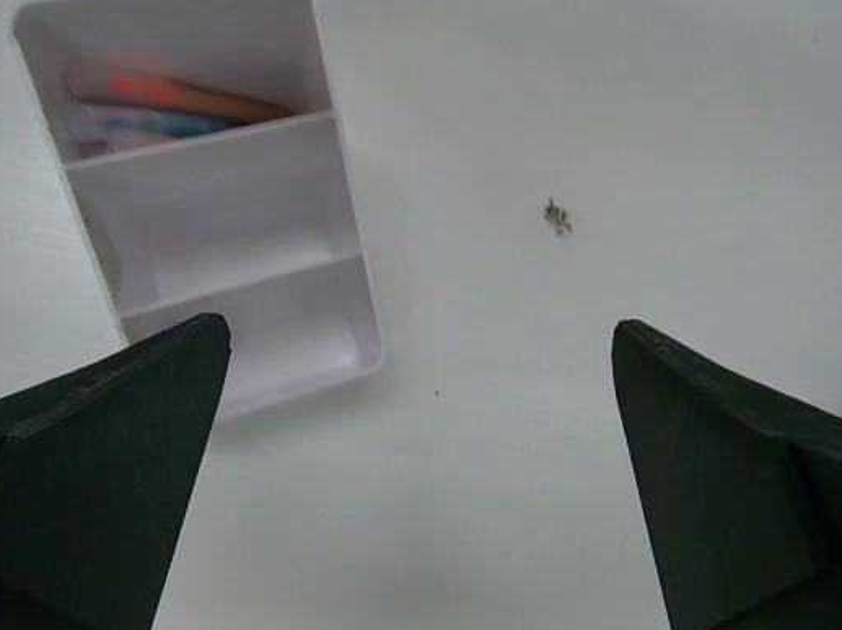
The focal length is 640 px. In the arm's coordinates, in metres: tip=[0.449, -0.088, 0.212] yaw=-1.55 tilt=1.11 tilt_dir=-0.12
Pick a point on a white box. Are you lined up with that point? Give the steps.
White box: at (235, 223)
Where the gripper would land, going straight down: (329, 361)
Error right in the image: about -0.051 m
Error up in the image: about 0.068 m
Image right, in the arm's axes = (cos(yaw), sin(yaw)) = (cos(-1.55), sin(-1.55)) = (0.021, -1.000)
Image up, in the arm's axes = (-sin(yaw), cos(yaw)) = (1.000, 0.021)
Move = error right * image right + error up * image up = -0.051 * (0.021, -1.000) + 0.068 * (1.000, 0.021) = (0.067, 0.052) m
New position = tip + move = (0.449, -0.088) + (0.067, 0.052) = (0.516, -0.036) m
Distance to move = sqrt(0.067^2 + 0.052^2) = 0.085 m
Lined up (within 0.02 m)? 0.085 >= 0.02, so no
